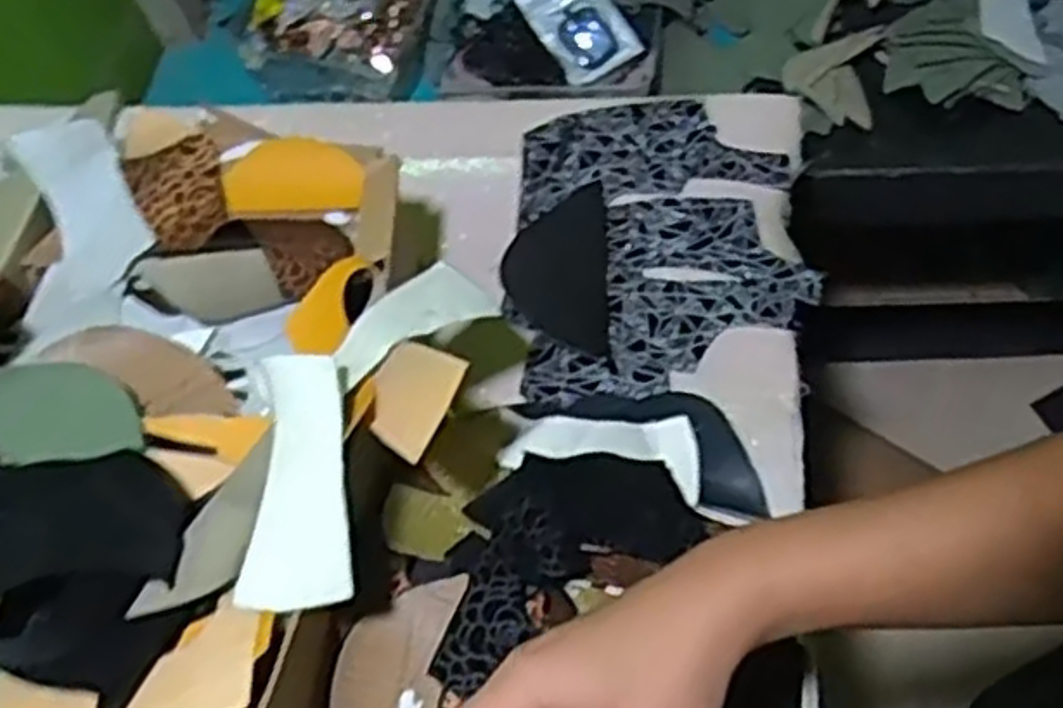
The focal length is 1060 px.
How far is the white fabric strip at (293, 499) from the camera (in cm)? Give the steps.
Edge pixels: (293, 354), (293, 613)
True size ≈ 11.8 cm
Apparent size = 613 − 354 = 259 px
Depth = focal length × true size ÷ apparent size = 1060 × 11.8 ÷ 259 = 48.3 cm
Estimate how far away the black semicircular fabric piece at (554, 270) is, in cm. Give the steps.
Edge pixels: (592, 183), (592, 356)
True size ≈ 11.3 cm
Apparent size = 356 − 183 = 173 px
Depth = focal length × true size ÷ apparent size = 1060 × 11.3 ÷ 173 = 69.2 cm
